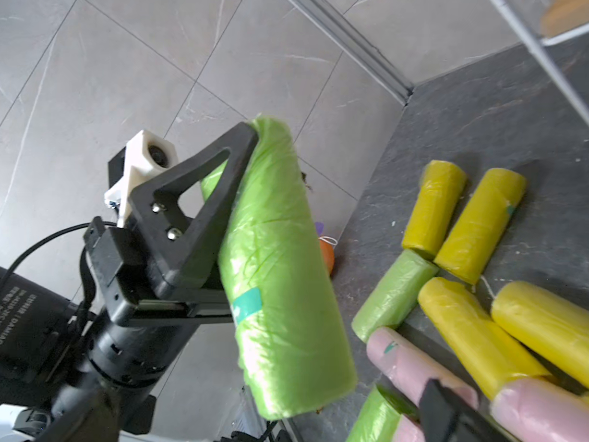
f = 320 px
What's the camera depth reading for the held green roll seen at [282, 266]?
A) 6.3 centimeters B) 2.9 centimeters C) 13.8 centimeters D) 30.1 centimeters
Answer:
C
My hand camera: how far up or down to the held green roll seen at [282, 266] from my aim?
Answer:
0.8 centimeters up
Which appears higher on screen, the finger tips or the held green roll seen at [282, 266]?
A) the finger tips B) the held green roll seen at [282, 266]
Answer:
B
